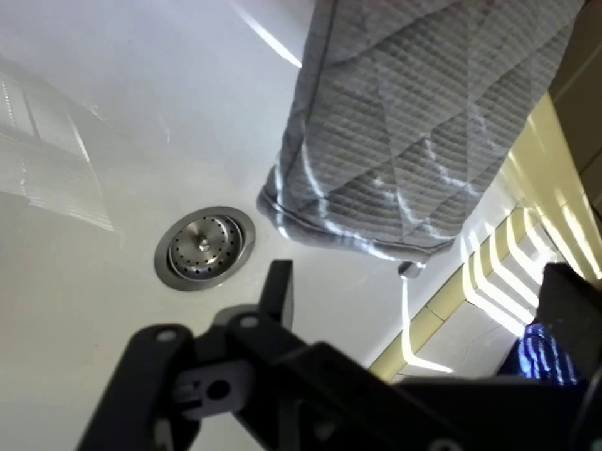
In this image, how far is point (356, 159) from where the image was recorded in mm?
192

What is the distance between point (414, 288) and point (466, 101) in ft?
0.963

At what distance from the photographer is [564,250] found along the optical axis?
50.9 centimetres

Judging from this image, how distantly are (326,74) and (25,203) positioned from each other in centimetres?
30.4

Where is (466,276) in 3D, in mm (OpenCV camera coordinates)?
(170, 52, 461)

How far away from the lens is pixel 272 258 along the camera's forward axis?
54.1 cm

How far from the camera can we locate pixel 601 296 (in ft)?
0.409

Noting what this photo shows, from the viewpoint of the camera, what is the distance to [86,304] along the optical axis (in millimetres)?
455

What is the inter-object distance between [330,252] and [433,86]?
1.164 ft

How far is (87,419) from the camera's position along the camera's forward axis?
0.528 metres

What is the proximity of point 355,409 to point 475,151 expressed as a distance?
186mm

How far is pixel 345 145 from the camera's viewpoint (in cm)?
18.7

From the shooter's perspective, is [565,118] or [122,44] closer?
[122,44]

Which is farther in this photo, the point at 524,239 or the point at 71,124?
the point at 524,239

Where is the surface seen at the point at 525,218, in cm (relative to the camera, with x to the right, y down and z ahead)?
(22.1, -0.7, 44.2)

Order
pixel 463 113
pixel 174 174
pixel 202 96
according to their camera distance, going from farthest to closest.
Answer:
pixel 174 174 > pixel 202 96 > pixel 463 113

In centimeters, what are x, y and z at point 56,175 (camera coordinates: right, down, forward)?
(-19.1, -4.0, 37.3)

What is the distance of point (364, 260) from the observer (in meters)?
0.508

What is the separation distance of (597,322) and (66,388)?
1.684 feet

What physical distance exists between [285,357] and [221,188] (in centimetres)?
37.6

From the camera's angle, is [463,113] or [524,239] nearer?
[463,113]

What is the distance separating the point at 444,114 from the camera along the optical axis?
20.3 cm

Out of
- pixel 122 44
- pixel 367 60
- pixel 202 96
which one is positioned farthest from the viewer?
pixel 202 96
